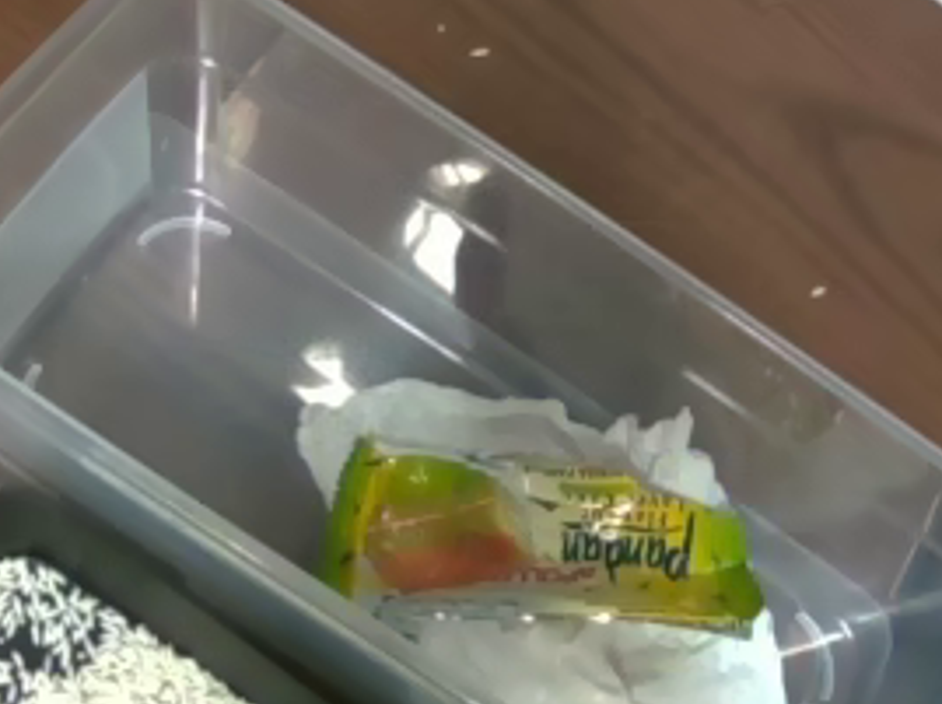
Q1. What's the distance between the wrapper seen at column 544, row 544 and the napkin seen at column 681, row 677? Give it in meters. A rough figure will do.
A1. 0.06m

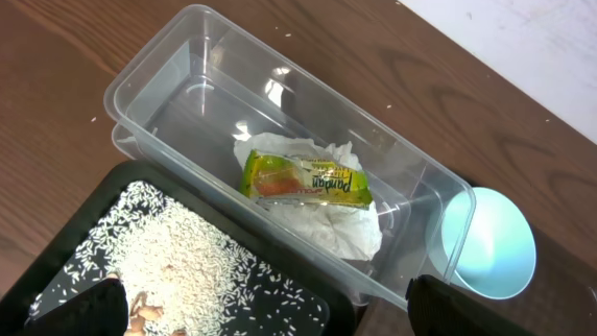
Q2. What's the distance between the wrapper seen at column 307, row 182 and the napkin seen at column 340, row 221? Give it in meters. A rough figure will do.
A2. 0.06m

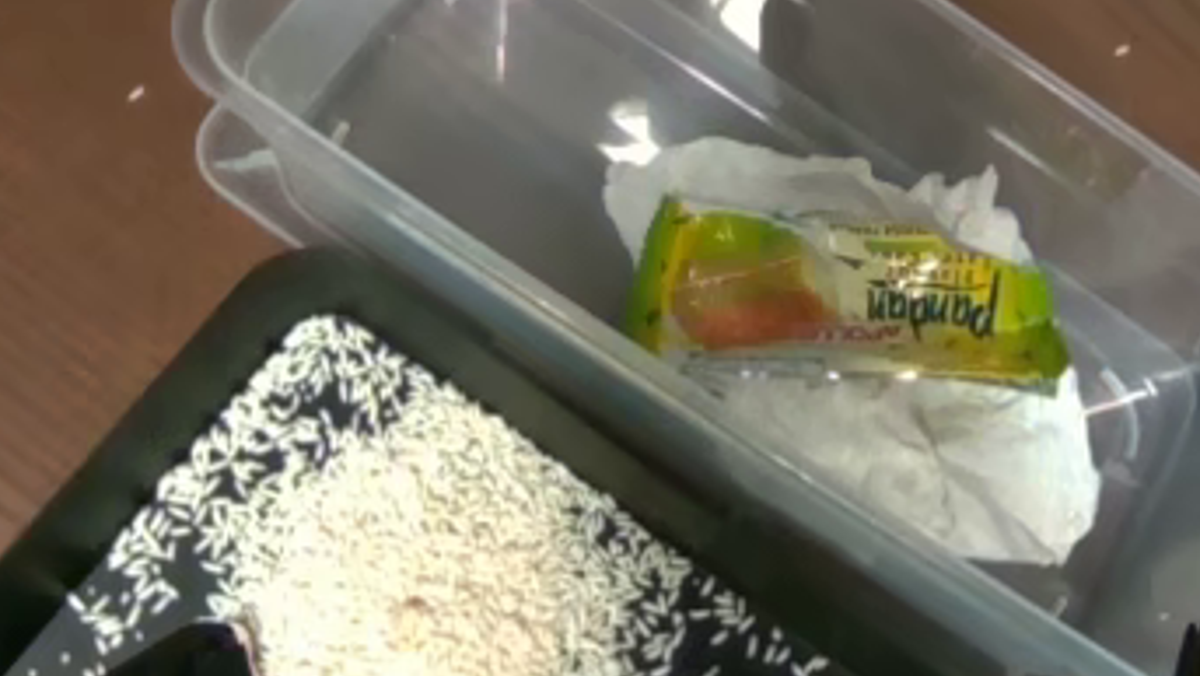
Q3. What's the distance between the yellow-green wrapper seen at column 848, row 299 and the crumpled napkin seen at column 932, row 432? Give it in meters. A rough figure will do.
A3. 0.05m

